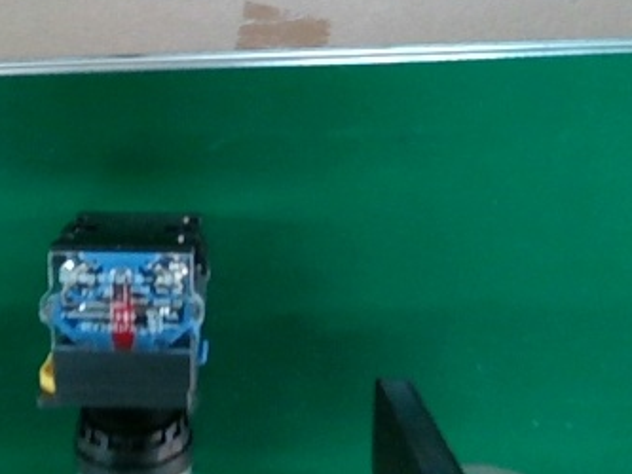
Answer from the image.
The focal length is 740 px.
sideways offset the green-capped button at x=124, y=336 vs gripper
Left: 0.3 inches

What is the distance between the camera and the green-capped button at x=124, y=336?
About 5.6 inches

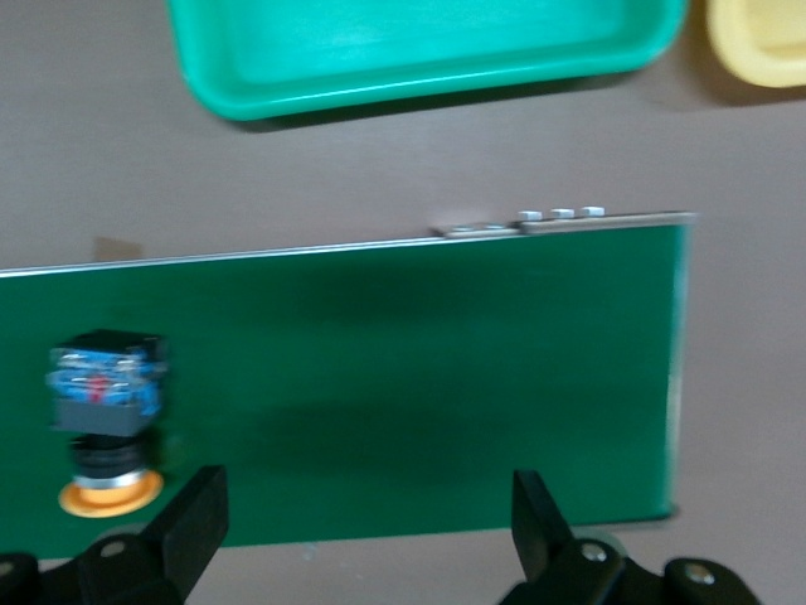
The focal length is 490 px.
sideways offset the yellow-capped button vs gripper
Left: 4.8 inches

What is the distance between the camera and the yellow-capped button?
About 8.4 inches

